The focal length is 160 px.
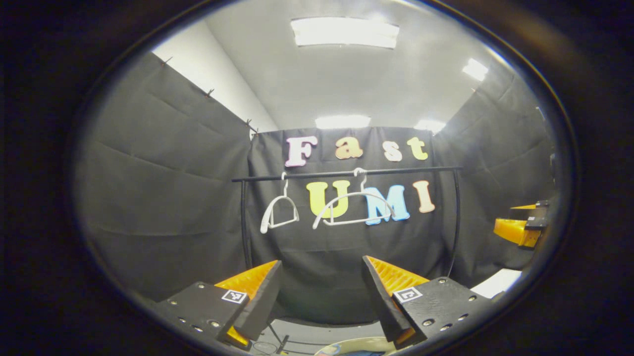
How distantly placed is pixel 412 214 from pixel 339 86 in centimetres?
218.8

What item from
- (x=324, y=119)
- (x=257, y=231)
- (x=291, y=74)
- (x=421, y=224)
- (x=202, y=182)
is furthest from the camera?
(x=324, y=119)

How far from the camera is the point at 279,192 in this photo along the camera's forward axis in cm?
126.8

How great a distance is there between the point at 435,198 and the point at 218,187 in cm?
169.6

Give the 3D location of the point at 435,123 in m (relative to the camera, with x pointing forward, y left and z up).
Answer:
(2.322, -2.377, 1.318)

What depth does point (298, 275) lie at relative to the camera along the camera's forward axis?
0.986m

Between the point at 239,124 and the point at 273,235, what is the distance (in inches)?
47.15

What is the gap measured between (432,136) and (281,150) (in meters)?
1.427

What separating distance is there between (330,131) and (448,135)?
3.901 feet

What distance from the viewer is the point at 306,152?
1368mm

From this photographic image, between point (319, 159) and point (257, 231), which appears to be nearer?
point (257, 231)

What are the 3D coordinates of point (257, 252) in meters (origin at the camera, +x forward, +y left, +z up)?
(1.112, 0.485, -0.671)

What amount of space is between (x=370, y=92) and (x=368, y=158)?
1631mm

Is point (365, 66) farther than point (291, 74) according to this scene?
No

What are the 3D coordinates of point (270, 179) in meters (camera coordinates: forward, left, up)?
(0.595, 0.179, 0.008)

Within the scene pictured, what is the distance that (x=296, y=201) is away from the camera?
48.13 inches

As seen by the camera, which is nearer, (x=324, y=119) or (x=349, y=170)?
(x=349, y=170)

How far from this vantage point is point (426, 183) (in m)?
1.080

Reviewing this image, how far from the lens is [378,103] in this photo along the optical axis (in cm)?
224.0

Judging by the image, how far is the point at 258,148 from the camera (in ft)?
4.700

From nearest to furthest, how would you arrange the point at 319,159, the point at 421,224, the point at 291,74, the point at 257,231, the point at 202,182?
the point at 202,182, the point at 421,224, the point at 257,231, the point at 319,159, the point at 291,74

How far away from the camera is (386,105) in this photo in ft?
7.392

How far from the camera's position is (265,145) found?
1.428 metres
